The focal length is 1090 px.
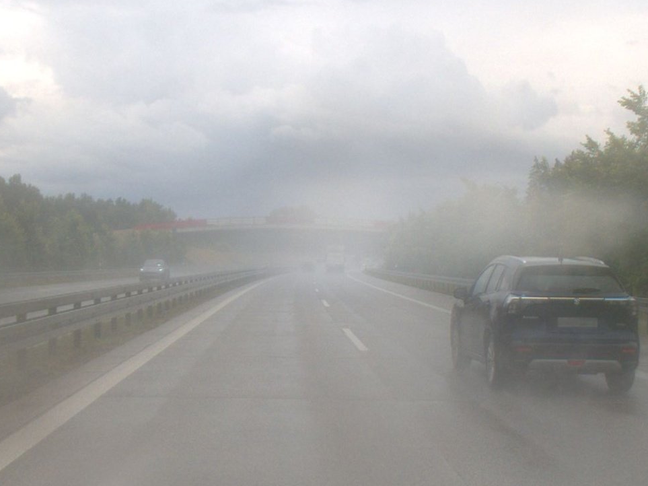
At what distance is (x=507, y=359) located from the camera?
1123cm

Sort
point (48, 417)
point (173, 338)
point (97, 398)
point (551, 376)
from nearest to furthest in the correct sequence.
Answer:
1. point (48, 417)
2. point (551, 376)
3. point (97, 398)
4. point (173, 338)

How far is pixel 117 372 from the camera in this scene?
14599 millimetres

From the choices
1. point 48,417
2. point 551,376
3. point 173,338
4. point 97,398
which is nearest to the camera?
point 48,417

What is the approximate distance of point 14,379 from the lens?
13387mm

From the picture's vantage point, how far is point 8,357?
17.3 metres

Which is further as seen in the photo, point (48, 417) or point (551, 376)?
point (551, 376)

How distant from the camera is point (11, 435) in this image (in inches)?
354

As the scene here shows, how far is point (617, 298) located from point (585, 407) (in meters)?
1.11

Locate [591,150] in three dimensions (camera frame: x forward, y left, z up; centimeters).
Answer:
(3975, -972, 320)

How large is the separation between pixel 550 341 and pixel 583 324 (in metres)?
0.39

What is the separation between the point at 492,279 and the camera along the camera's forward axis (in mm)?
11058

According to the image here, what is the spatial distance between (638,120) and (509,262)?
23724 mm

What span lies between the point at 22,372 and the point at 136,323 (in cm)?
1153

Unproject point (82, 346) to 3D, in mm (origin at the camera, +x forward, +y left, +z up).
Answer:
(18706, 4175, -1719)

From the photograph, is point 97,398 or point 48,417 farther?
point 97,398

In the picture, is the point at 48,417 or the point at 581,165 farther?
the point at 581,165

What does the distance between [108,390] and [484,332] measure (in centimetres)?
453

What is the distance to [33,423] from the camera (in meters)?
10.0

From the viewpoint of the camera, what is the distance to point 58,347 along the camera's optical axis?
16.5 m

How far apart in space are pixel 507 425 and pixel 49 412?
4533mm

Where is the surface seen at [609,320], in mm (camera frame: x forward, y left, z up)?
(11196, -2929, -759)

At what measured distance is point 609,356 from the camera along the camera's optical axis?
11144mm
